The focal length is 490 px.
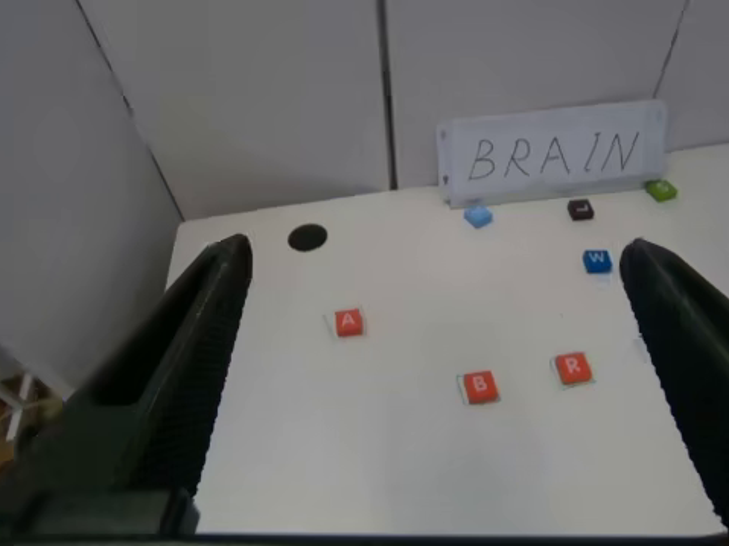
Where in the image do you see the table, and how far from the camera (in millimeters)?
(404, 455), 499 millimeters

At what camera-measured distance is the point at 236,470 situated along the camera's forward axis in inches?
19.97

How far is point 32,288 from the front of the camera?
0.558 m

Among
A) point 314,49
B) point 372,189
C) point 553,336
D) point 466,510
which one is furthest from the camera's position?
point 372,189

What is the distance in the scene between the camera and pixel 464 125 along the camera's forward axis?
705mm

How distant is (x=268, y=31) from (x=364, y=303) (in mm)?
357

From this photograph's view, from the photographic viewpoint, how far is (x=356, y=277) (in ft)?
2.200

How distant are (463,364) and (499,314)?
0.087 m

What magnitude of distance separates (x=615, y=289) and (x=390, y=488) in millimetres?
377

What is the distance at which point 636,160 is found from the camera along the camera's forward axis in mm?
726

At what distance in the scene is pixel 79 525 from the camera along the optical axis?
2.66 inches

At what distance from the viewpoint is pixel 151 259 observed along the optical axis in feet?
2.580

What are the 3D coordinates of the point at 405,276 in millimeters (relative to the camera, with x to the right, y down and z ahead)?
(57, 4, 662)

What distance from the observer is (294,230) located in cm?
74.6

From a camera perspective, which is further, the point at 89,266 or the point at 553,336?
the point at 89,266

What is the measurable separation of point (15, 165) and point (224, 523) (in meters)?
0.426

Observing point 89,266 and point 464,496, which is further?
point 89,266

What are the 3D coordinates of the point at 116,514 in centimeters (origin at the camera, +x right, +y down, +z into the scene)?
(-3.3, 3.3, 6.8)
